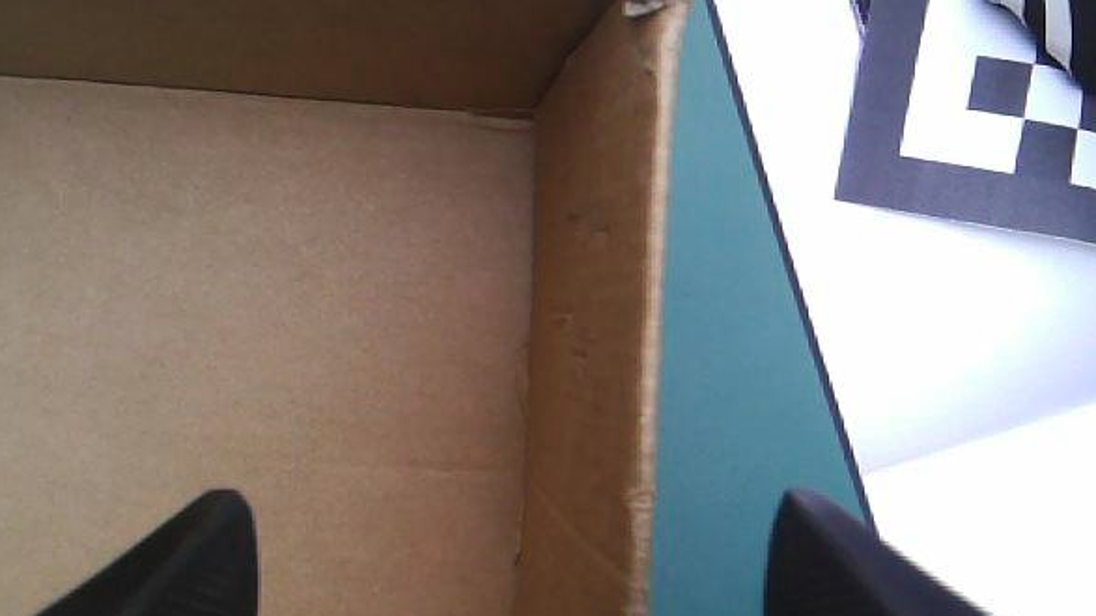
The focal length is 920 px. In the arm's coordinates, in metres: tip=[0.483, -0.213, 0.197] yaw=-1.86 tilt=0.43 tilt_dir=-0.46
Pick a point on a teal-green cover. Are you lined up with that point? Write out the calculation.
Teal-green cover: at (747, 426)
Spot straight below the gripper: (466, 464)
Error right in the image ≈ 0.075 m
Error up in the image ≈ 0.011 m
Image right, in the arm's axes = (cos(yaw), sin(yaw)) = (cos(-1.86), sin(-1.86)) = (-0.285, -0.958)
Image up, in the arm's axes = (-sin(yaw), cos(yaw)) = (0.958, -0.285)
Move = error right * image right + error up * image up = 0.075 * (-0.285, -0.958) + 0.011 * (0.958, -0.285) = (-0.011, -0.075) m
New position = tip + move = (0.483, -0.213) + (-0.011, -0.075) = (0.472, -0.288) m
Distance to move = sqrt((-0.011)^2 + (-0.075)^2) = 0.076 m
Lined up (within 0.02 m)? 0.076 >= 0.02, so no
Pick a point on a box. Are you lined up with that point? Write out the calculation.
Box: at (286, 196)
Spot straight below the gripper: (466, 464)
Error right in the image ≈ -0.048 m
Error up in the image ≈ 0.068 m
Image right, in the arm's axes = (cos(yaw), sin(yaw)) = (cos(-1.86), sin(-1.86)) = (-0.285, -0.958)
Image up, in the arm's axes = (-sin(yaw), cos(yaw)) = (0.958, -0.285)
Move = error right * image right + error up * image up = -0.048 * (-0.285, -0.958) + 0.068 * (0.958, -0.285) = (0.079, 0.027) m
New position = tip + move = (0.483, -0.213) + (0.079, 0.027) = (0.562, -0.186) m
Distance to move = sqrt(0.079^2 + 0.027^2) = 0.083 m
Lined up (within 0.02 m)? 0.083 >= 0.02, so no
